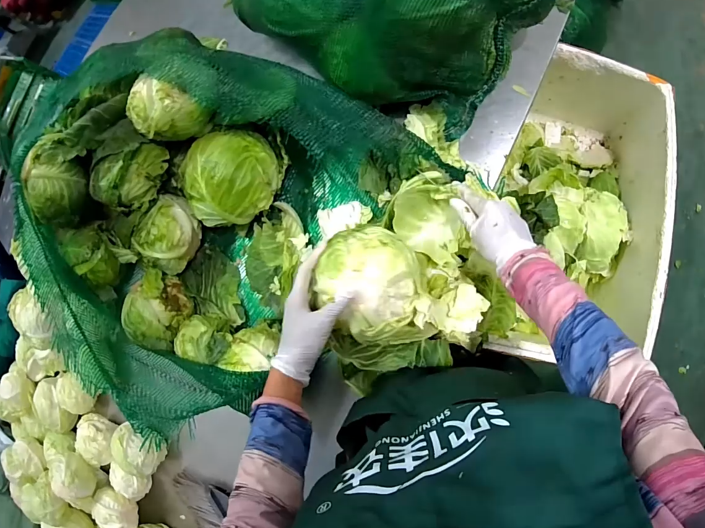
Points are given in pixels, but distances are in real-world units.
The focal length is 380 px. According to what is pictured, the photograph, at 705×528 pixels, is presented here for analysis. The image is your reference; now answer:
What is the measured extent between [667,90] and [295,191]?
2.716 feet

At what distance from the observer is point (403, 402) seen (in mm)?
427

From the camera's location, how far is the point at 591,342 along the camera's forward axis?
0.303 m

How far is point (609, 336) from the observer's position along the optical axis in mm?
289

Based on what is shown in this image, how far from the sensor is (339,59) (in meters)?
0.485

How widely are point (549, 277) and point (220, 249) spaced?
0.534 metres

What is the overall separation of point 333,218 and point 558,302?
36.1cm

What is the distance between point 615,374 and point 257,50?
0.839m

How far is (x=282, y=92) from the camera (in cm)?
45.9

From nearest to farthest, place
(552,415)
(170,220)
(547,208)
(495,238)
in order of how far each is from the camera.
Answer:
(552,415) → (495,238) → (170,220) → (547,208)

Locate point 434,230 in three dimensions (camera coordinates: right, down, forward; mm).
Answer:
(116, -49, 535)

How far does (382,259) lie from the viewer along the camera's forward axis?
45.0 centimetres

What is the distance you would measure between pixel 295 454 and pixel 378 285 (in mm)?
221

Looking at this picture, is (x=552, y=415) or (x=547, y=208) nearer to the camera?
(x=552, y=415)

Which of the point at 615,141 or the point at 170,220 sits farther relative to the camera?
the point at 615,141

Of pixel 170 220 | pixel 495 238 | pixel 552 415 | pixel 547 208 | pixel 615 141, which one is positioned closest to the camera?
pixel 552 415

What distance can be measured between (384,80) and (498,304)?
41.8cm

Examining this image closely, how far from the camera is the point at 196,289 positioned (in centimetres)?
65.1

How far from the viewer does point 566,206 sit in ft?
2.256

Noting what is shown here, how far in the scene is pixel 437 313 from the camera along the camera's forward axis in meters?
0.518

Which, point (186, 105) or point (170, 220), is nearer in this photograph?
point (186, 105)

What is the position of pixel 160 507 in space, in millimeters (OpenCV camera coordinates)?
(-456, 535, 649)

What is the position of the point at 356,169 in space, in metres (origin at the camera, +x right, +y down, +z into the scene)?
(0.005, -0.149, 0.588)
